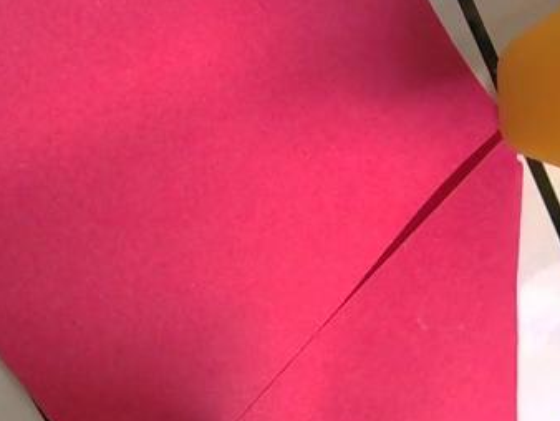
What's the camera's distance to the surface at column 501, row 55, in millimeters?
131 mm
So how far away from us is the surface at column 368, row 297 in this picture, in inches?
4.3 in
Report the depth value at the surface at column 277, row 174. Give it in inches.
4.1 in
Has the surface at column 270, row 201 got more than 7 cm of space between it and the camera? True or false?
True
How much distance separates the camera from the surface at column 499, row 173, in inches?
5.0 in
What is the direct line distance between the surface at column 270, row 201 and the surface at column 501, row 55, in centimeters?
5.9 cm
